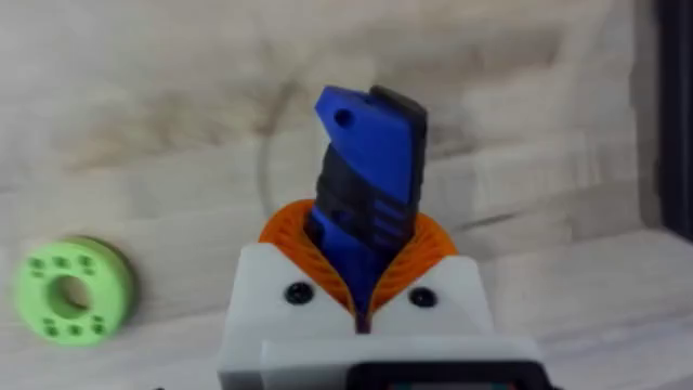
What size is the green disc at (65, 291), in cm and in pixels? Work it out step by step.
Physical size ≈ 8.9 cm
Endpoints: (15, 291), (132, 291)
Size in the image = 132 - 15 = 117 px
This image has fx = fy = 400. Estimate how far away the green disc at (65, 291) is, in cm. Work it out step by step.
Depth = focal length × physical size / size in the image = 400 × 8.9 / 117 = 30.4 cm
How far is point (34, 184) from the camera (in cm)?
32.1
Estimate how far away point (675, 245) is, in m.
0.342
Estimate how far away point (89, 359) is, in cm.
34.8
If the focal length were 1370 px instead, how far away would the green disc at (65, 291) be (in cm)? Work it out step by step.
Depth = focal length × physical size / size in the image = 1370 × 8.9 / 117 = 104.2 cm
